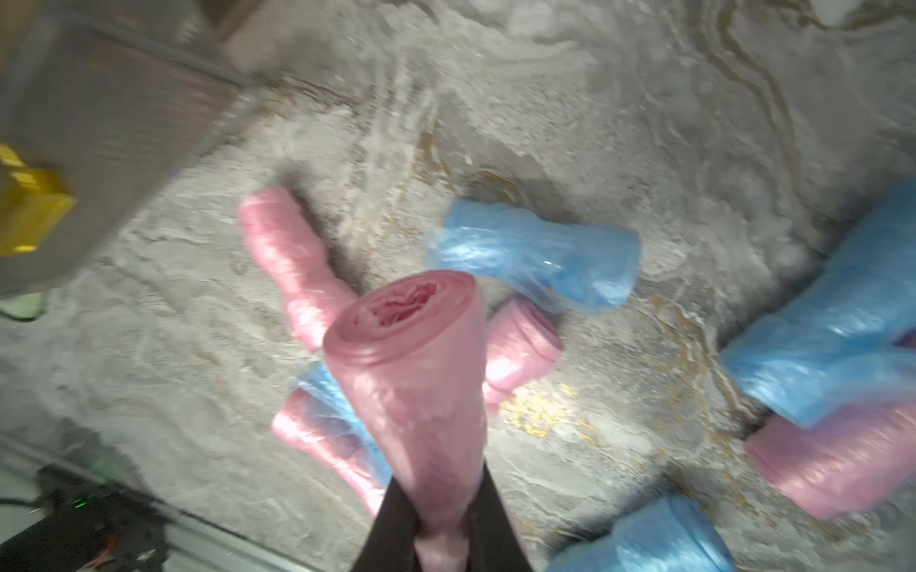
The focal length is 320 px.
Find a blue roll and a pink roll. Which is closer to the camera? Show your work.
Blue roll: at (574, 263), depth ≈ 15.4 cm
Pink roll: at (287, 249), depth ≈ 20.4 cm
Comparison: 15.4 < 20.4
Answer: blue roll
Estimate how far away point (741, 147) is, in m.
0.157
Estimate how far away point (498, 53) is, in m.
0.180
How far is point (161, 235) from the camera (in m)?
0.273
